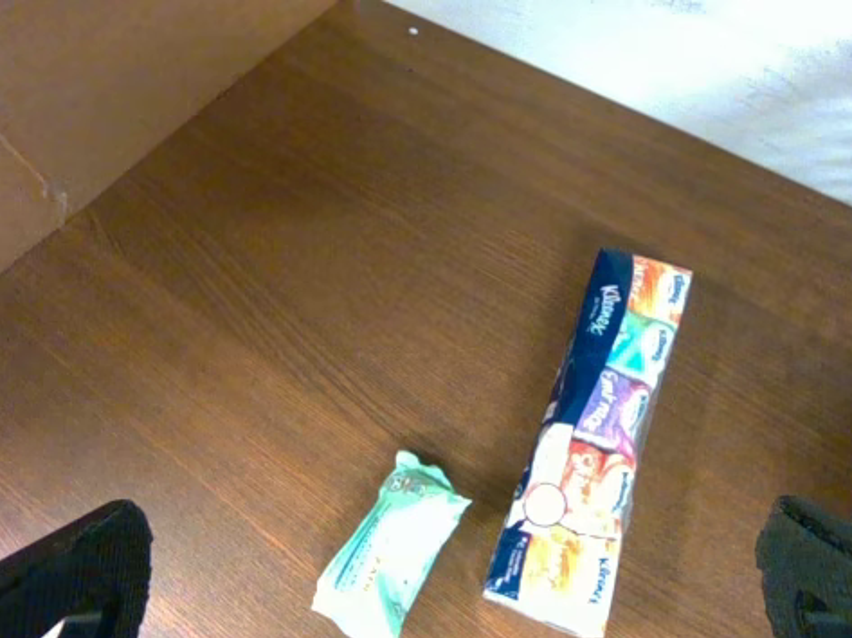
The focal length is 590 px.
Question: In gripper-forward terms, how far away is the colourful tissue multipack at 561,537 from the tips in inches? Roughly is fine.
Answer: 8

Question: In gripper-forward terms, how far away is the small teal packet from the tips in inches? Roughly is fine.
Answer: 7

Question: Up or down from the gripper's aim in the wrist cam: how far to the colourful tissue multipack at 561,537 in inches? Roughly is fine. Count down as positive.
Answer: +8

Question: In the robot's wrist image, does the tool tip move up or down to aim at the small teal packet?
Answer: down

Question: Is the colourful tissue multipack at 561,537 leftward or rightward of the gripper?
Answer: right

